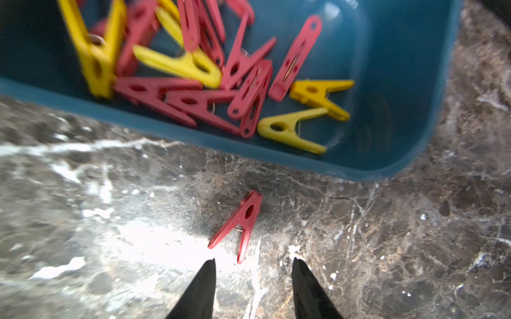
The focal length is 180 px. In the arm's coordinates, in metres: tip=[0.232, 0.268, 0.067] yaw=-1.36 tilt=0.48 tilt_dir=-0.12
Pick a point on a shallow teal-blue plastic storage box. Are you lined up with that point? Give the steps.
Shallow teal-blue plastic storage box: pixel (384, 43)
Spot straight below the gripper: (243, 232)
Gap right in the picture ≈ 0.115 m
Gap up in the picture ≈ 0.145 m
Picture right, in the arm's axes = (cos(yaw), sin(yaw)) = (cos(-1.36), sin(-1.36)) = (0.209, -0.978)
Picture up, in the arm's axes = (-sin(yaw), cos(yaw)) = (0.978, 0.209)
Move = gap right × picture right + gap up × picture up = 0.115 × (0.209, -0.978) + 0.145 × (0.978, 0.209) = (0.166, -0.082) m
Goal = tip + move = (0.232, 0.268) + (0.166, -0.082) = (0.398, 0.186) m
Distance to move = √(0.166² + (-0.082)²) = 0.185 m
Lined up (within 0.02 m)? 0.185 ≥ 0.02, so no
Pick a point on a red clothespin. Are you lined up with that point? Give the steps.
Red clothespin: pixel (302, 44)
Spot straight below the gripper: (243, 232)
Gap right in the picture ≈ 0.039 m
Gap up in the picture ≈ 0.132 m
Picture right, in the arm's axes = (cos(yaw), sin(yaw)) = (cos(-1.36), sin(-1.36)) = (0.209, -0.978)
Picture up, in the arm's axes = (-sin(yaw), cos(yaw)) = (0.978, 0.209)
Move = gap right × picture right + gap up × picture up = 0.039 × (0.209, -0.978) + 0.132 × (0.978, 0.209) = (0.137, -0.011) m
Goal = tip + move = (0.232, 0.268) + (0.137, -0.011) = (0.369, 0.257) m
Distance to move = √(0.137² + (-0.011)²) = 0.137 m
Lined up (within 0.02 m)? 0.137 ≥ 0.02, so no
